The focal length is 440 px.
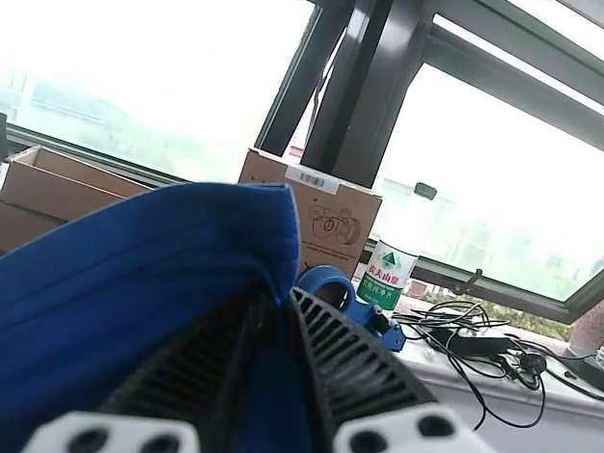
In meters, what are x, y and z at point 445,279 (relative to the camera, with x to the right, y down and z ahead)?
(0.289, 0.106, 0.892)

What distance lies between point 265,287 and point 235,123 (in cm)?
73.3

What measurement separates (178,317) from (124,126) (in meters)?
0.75

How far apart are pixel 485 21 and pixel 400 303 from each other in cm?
47.8

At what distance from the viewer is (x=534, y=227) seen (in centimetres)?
93.0

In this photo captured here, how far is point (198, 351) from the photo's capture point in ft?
0.33

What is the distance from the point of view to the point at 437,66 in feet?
2.48

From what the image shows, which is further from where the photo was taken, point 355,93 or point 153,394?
point 355,93

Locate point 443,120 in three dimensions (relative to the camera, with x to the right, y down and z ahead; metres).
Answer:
(0.264, -0.198, 0.824)

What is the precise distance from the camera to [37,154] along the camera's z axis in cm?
54.7

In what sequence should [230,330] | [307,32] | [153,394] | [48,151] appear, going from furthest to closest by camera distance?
[307,32] > [48,151] > [230,330] > [153,394]

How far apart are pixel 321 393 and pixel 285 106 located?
28.26 inches

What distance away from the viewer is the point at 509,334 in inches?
31.63

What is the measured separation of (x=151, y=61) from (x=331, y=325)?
2.586ft

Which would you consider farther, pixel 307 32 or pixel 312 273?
pixel 307 32

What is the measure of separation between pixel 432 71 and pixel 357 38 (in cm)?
19.0

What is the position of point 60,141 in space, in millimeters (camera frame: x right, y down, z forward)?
(-427, -151, 769)

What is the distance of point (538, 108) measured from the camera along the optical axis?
2.627 feet

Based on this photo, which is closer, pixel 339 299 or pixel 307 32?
pixel 339 299

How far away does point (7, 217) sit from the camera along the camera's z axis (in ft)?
1.40

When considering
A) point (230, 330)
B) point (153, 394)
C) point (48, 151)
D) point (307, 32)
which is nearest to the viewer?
point (153, 394)

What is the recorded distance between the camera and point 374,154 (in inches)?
27.69

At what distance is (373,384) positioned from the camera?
0.09 m
